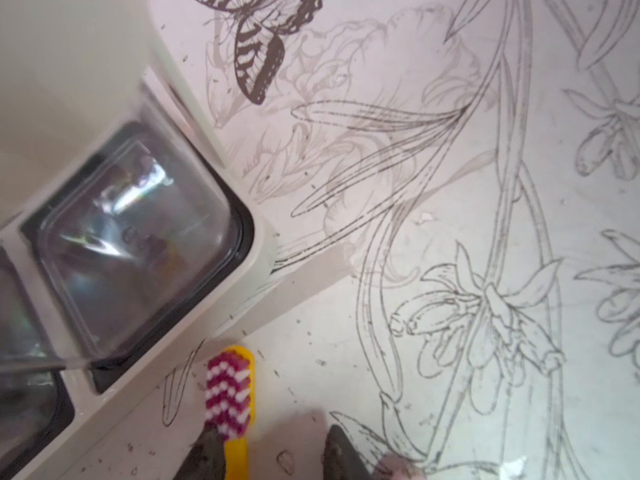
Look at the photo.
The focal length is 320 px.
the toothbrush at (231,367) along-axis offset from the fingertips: 1.5 centimetres
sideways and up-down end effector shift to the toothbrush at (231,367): 1.4 centimetres to the left, 1.4 centimetres up
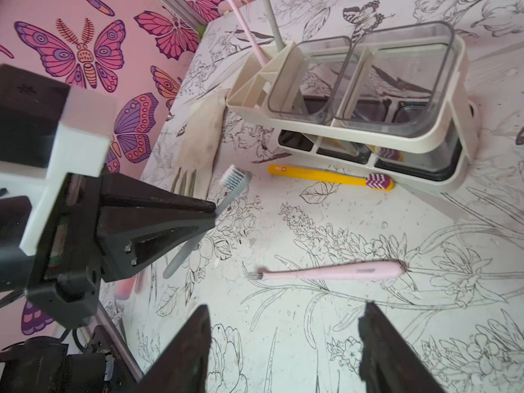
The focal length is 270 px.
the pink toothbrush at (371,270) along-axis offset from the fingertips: 12.4 centimetres
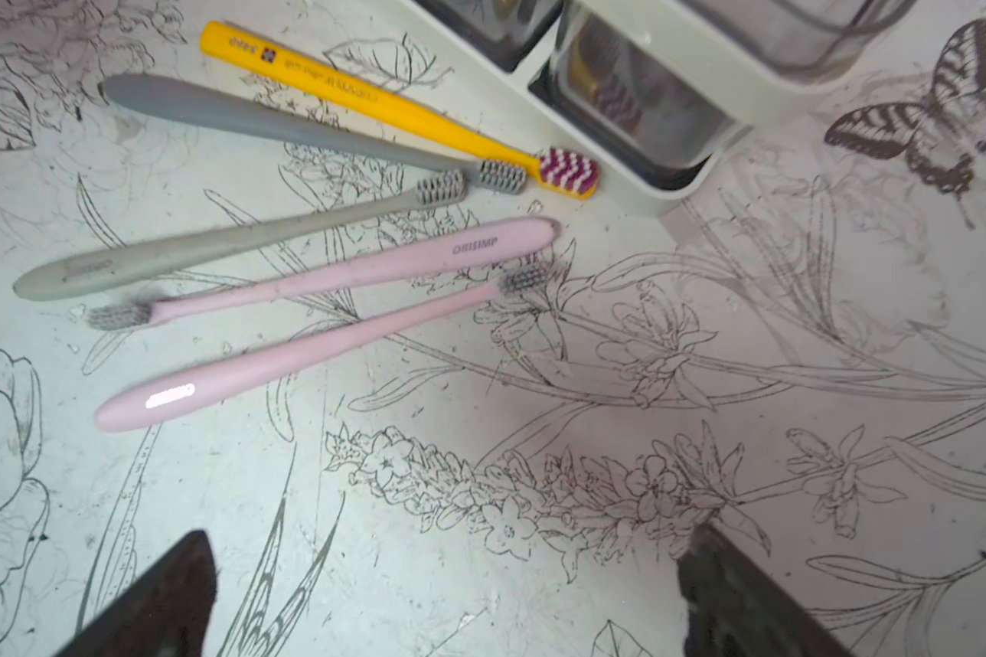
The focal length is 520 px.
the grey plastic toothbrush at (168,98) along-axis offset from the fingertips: 17.0 centimetres
